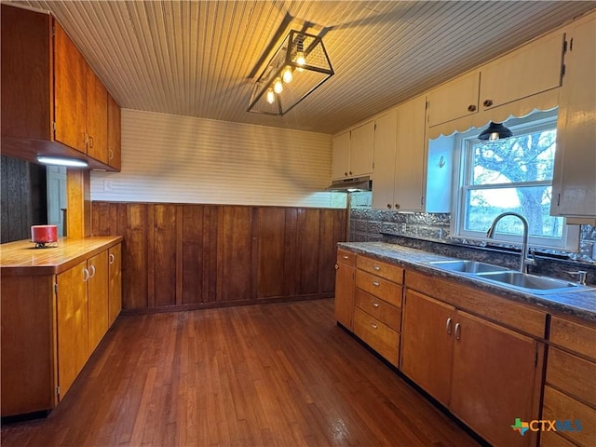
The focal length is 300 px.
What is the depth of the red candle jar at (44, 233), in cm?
232.2
